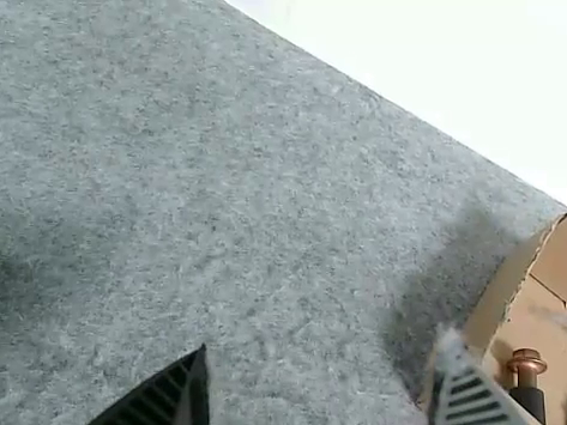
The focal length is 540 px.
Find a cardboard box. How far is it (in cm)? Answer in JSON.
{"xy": [553, 301], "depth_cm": 36.0}
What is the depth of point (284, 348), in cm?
27.6
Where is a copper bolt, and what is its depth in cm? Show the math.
Location: (525, 362)
Edges: (517, 382), (535, 351)
Apparent span = sqrt((535 - 517)**2 + (382 - 351)**2) = 36 px
Actual span ~ 2.1 cm
Distance = focal length * actual span / apparent span = 540 * 2.1 / 36 = 31.5 cm
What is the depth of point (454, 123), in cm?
40.6
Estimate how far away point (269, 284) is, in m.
0.294
